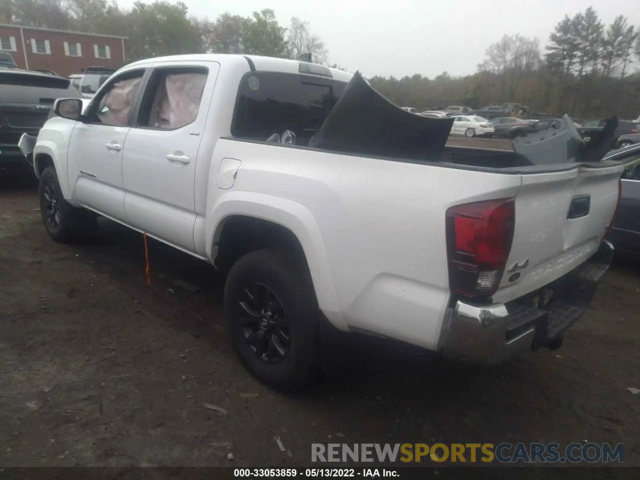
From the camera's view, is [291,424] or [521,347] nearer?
[521,347]

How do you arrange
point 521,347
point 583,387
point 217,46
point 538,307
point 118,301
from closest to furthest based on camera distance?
point 521,347 < point 538,307 < point 583,387 < point 118,301 < point 217,46

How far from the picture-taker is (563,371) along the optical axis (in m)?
3.37

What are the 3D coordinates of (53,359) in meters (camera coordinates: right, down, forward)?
(-1.78, 0.80, 3.17)

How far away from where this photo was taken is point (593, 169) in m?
2.45

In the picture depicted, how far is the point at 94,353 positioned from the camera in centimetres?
327

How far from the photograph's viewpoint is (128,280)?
4520mm

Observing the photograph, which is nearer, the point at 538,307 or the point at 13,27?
the point at 538,307

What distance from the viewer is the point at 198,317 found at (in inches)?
153

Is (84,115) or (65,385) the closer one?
(65,385)

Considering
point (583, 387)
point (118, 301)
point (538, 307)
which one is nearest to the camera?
point (538, 307)

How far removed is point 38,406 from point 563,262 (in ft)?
9.94

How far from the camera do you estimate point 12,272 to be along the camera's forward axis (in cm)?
454

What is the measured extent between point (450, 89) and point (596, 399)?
5480 cm

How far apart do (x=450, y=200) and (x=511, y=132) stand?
196 centimetres

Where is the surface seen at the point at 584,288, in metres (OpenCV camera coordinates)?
(1.57, 0.29, 2.83)

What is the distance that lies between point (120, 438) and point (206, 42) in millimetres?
68776

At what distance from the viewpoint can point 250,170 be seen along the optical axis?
9.15 ft

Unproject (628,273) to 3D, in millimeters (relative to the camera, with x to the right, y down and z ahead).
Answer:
(3516, 386, 5438)

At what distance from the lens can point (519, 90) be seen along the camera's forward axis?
4812 cm

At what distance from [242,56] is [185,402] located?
235 centimetres

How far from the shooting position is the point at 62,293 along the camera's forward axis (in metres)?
4.16

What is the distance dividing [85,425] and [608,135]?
344 cm
